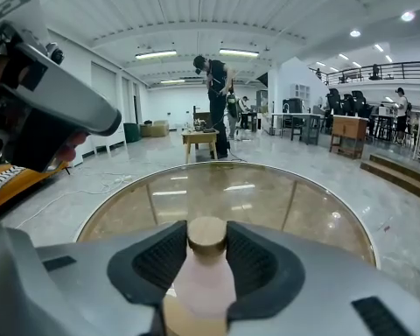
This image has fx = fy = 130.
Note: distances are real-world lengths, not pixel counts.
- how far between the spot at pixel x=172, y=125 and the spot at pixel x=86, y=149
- The vector from the spot at pixel x=172, y=125 to the spot at pixel x=86, y=149 has a length of 10.3 feet.
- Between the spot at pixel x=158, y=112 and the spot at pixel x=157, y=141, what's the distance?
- The distance separating the spot at pixel x=158, y=112 and the spot at pixel x=157, y=141 is roughly 5.5 feet.
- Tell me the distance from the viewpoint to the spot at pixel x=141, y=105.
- Measured from the camera, the spot at pixel x=141, y=105 is 14.9 feet away.
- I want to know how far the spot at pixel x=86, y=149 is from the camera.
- The photo places the spot at pixel x=86, y=149 at a depth of 7.7 feet.
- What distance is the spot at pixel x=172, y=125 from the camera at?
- From where the picture was taken, the spot at pixel x=172, y=125 is about 16.1 feet away.
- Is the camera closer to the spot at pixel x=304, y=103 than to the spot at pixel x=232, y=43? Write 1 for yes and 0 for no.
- 0
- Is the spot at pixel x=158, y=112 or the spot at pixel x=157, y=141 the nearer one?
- Between the spot at pixel x=158, y=112 and the spot at pixel x=157, y=141, the one closer to the camera is the spot at pixel x=157, y=141.
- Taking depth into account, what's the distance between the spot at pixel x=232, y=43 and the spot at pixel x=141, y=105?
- The distance separating the spot at pixel x=232, y=43 and the spot at pixel x=141, y=105 is roughly 12.9 feet.
